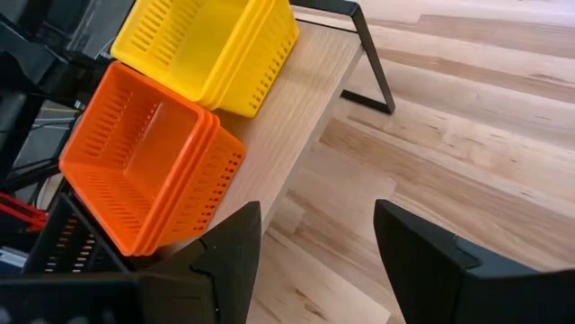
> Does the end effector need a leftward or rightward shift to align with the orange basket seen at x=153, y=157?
left
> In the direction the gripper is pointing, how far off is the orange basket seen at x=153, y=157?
19.1 cm
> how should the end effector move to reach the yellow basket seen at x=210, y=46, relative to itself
9.6 cm left; 6.3 cm up; 23.2 cm forward
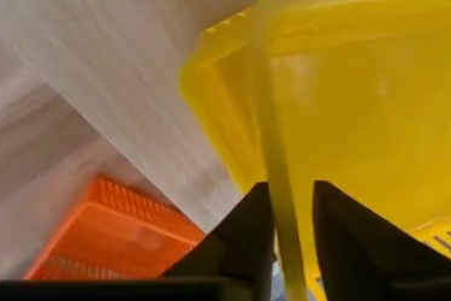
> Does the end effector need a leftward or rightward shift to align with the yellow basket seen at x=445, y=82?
right
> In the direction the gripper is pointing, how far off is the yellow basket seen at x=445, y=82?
8.2 cm
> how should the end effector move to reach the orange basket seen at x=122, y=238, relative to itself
14.6 cm left; 18.2 cm down; 23.1 cm forward
